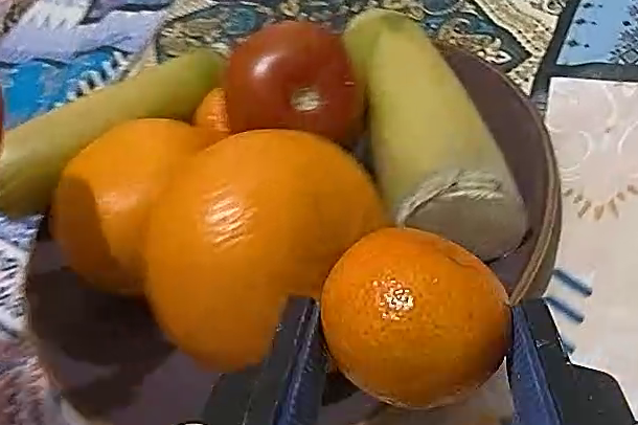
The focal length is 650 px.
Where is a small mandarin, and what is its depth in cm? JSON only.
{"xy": [416, 314], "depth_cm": 10.6}
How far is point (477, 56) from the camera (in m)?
0.255
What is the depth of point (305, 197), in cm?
15.3
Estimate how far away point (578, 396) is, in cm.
8.6
